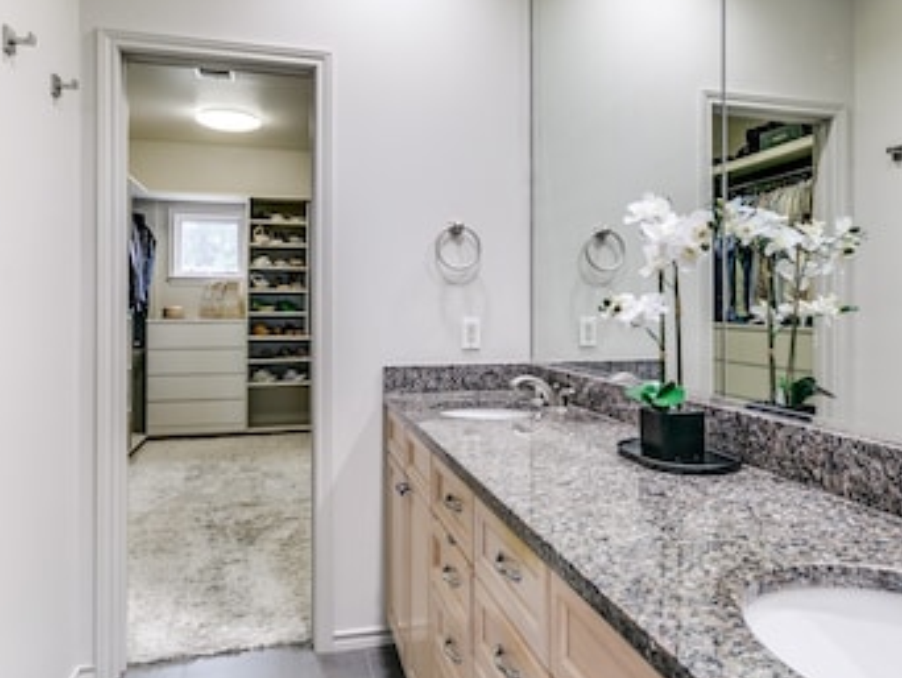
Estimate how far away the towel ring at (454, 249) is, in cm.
263.5
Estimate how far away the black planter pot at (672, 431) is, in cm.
152.0
